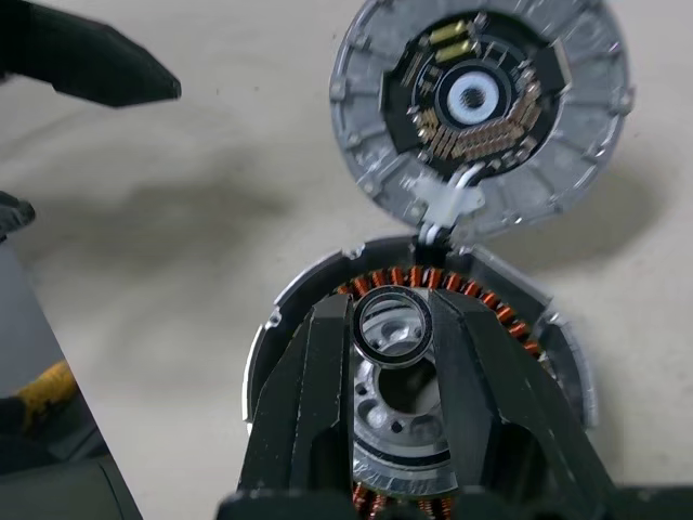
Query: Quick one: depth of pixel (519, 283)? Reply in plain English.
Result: Looks like 13.1 centimeters.
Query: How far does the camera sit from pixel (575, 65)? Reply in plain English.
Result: Around 13.2 centimeters.
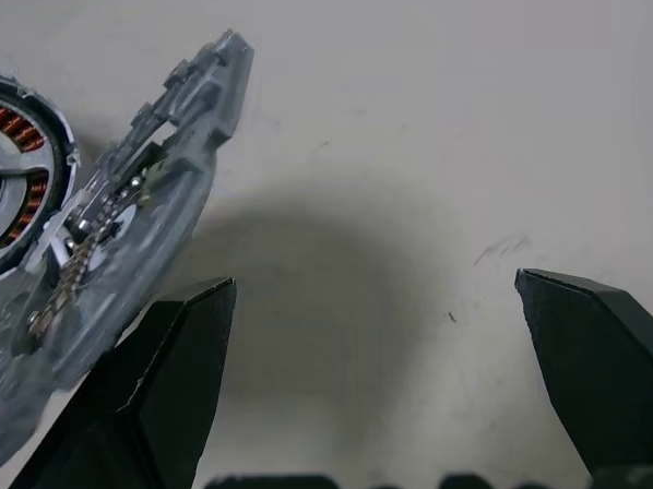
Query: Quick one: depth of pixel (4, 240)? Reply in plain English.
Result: Looks like 13.9 centimeters.
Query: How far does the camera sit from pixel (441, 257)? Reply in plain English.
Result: Around 17.5 centimeters.
